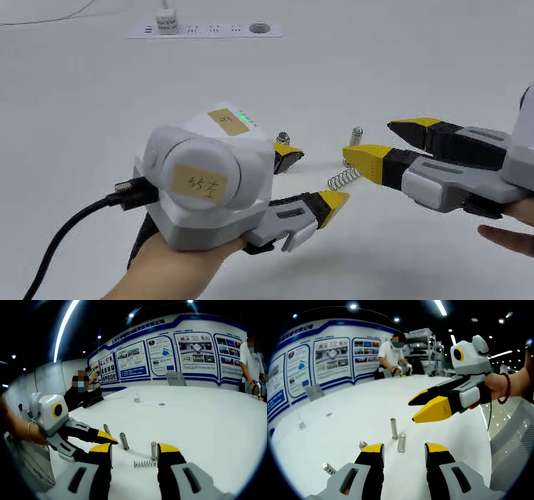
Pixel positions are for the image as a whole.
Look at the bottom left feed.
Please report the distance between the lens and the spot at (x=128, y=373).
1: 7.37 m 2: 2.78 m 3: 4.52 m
2
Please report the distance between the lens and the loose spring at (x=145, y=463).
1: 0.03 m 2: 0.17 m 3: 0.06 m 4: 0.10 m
2
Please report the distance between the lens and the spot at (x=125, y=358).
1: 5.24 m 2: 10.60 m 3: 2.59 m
3
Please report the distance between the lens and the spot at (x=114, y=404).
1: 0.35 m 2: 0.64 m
2
